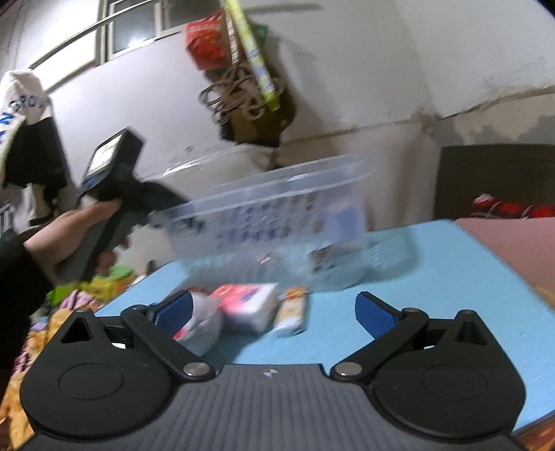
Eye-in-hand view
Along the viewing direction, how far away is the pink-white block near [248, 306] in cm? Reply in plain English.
It's roughly 22.4 cm from the lens.
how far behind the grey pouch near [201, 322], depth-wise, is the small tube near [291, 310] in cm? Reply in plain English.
Around 5.1 cm deeper.
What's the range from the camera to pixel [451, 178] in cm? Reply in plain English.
92.5 cm, roughly.
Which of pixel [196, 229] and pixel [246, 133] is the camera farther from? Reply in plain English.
Pixel [246, 133] is deeper.
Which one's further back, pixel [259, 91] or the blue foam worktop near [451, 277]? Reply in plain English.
My answer is pixel [259, 91].
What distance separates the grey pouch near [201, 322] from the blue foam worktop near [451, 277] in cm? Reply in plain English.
Around 23.8 cm.
